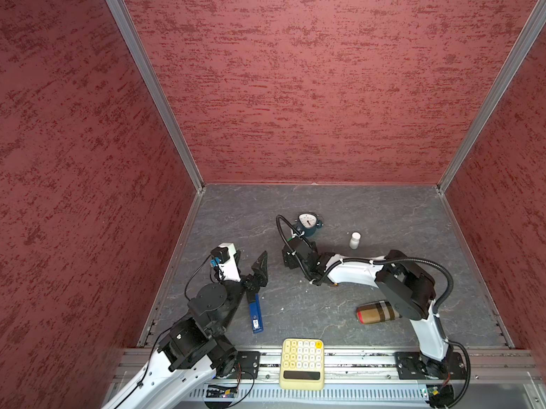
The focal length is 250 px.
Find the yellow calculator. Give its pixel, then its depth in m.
(302, 362), 0.743 m
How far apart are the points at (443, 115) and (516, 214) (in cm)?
43.6
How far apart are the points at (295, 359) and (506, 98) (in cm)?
109.9
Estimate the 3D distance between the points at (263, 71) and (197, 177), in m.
0.62
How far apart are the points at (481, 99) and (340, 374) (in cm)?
105.8
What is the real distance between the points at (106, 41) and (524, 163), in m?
1.28
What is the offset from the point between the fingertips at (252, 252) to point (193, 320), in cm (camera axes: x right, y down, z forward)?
-9.4, 12.3, -14.8
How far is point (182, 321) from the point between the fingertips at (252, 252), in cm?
22.7
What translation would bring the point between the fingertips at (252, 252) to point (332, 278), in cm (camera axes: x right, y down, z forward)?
21.8, 6.7, -2.1
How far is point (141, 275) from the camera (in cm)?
85.9
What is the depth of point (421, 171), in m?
1.20
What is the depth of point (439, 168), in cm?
119.8
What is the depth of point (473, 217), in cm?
104.6
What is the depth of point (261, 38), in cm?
77.9
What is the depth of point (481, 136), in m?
1.00
